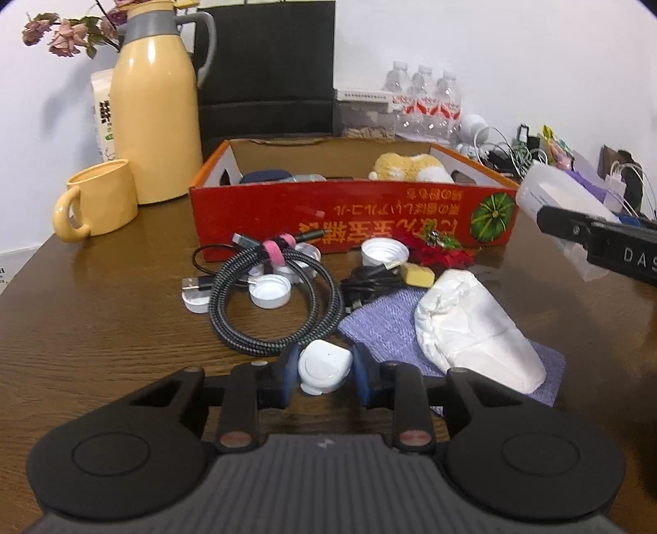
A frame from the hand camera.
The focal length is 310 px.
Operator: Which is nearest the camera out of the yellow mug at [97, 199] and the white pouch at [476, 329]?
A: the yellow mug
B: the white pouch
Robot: B
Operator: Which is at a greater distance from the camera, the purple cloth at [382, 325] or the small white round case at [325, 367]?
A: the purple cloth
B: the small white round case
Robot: A
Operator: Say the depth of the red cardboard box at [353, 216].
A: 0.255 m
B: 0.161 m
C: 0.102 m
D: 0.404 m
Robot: A
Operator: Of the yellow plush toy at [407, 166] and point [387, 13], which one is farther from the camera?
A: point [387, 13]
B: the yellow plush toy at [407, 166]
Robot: A
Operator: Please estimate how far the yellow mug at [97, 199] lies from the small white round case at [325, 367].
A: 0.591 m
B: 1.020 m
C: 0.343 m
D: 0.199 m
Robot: C
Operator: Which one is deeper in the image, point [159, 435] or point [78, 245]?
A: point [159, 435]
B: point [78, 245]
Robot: B
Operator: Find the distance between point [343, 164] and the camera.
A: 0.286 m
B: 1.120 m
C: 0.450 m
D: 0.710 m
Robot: C
